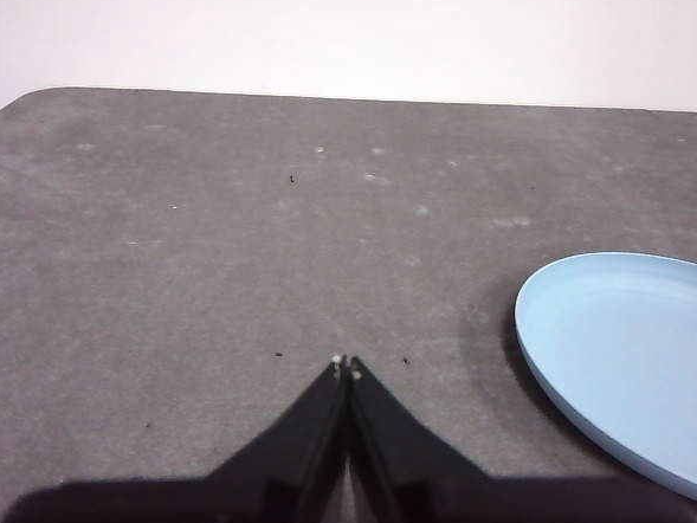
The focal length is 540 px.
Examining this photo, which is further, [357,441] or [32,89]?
[32,89]

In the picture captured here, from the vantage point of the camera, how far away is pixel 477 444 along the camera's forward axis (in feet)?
0.861

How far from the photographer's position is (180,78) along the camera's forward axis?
28.86 inches

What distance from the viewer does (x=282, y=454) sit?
0.277ft

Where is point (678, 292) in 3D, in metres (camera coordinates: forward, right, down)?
(0.369, 0.225, 0.021)

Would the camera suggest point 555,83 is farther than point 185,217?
Yes

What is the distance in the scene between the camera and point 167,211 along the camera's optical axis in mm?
444

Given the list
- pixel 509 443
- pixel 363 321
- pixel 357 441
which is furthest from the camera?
pixel 363 321

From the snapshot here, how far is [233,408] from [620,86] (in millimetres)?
749

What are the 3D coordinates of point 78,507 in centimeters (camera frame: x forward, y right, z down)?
(5.4, -2.7, 2.5)

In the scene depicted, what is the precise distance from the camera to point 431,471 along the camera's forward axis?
79mm

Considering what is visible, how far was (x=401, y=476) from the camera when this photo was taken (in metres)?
0.078

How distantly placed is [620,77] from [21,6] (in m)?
0.801

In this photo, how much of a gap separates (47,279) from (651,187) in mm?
550

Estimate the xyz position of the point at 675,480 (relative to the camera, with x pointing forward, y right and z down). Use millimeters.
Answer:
(230, 140, 94)

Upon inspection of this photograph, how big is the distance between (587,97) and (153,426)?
75.3 cm

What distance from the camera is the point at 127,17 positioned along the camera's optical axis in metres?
0.690

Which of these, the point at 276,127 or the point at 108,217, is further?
the point at 276,127

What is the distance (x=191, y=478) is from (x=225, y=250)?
0.195 metres

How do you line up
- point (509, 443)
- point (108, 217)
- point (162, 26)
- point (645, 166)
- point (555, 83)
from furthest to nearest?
point (555, 83), point (162, 26), point (645, 166), point (108, 217), point (509, 443)

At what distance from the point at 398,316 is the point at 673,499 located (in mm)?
170

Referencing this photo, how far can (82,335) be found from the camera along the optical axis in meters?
0.310

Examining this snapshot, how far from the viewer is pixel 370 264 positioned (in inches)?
15.61
